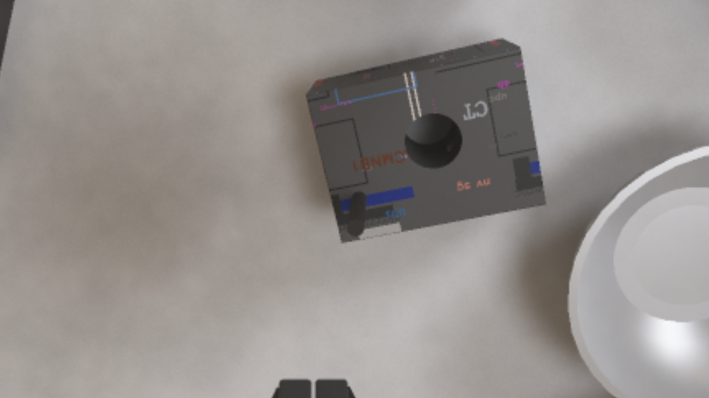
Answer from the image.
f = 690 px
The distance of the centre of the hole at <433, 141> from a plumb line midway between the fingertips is 54 millimeters.
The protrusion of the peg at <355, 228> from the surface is 30 millimeters.
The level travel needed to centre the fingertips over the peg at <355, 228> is 24 millimeters.
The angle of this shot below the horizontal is 72 degrees.
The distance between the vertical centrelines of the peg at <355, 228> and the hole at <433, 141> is 32 millimeters.
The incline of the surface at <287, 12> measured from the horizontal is 0 degrees.
